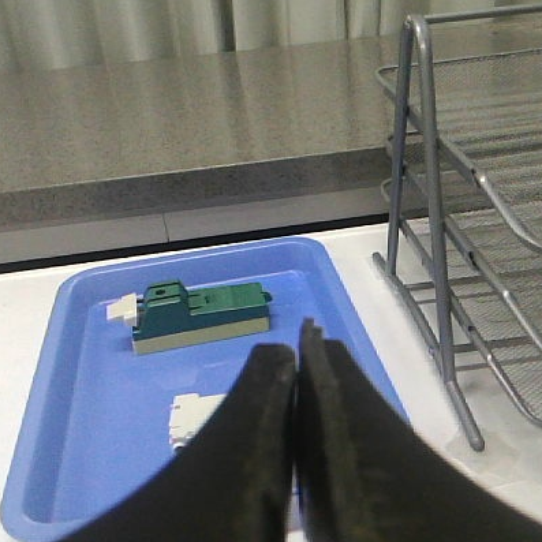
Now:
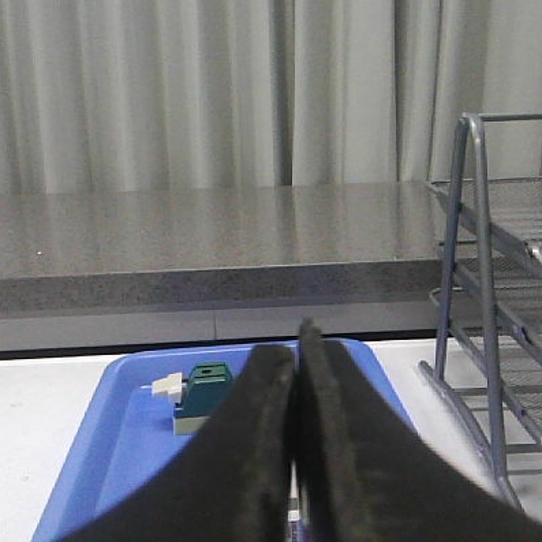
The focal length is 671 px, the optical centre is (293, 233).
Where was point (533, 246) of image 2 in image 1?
[480, 174]
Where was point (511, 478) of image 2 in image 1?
[458, 377]
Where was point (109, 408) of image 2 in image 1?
[67, 334]
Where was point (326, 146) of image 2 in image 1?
[270, 4]
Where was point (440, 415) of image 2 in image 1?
[393, 311]
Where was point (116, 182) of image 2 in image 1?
[44, 60]
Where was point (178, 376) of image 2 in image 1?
[132, 298]
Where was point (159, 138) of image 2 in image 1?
[84, 7]
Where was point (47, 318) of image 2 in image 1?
out of view
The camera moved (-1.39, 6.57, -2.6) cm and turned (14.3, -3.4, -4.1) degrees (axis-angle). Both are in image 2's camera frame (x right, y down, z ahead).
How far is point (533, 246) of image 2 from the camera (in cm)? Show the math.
In image 1: (480, 174)
Lens distortion: small
With the camera's turn undone = (480, 174) rotated by (-14.3, 3.4, 4.1) degrees = (524, 359)
Shift in y = 359 - 246 = 113 px
Pixels from centre = 359 - 233 = 126 px
Depth = (focal length · move down - pixels from centre · move ahead) / shift = (671 · 6.57 - 126 · (-2.6)) / 113 = (4408.47 - (-327.6)) / 113 = 4736.07 / 113 = 41.9 cm
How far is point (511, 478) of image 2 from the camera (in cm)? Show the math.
In image 1: (458, 377)
Lens distortion: small
With the camera's turn undone = (458, 377) rotated by (-14.3, 3.4, 4.1) degrees = (501, 585)
Shift in y = 585 - 478 = 107 px
Pixels from centre = 585 - 233 = 352 px
Depth = (focal length · move down - pixels from centre · move ahead) / shift = (671 · 6.57 - 352 · (-2.6)) / 107 = (4408.47 - (-915.2)) / 107 = 5323.67 / 107 = 49.8 cm
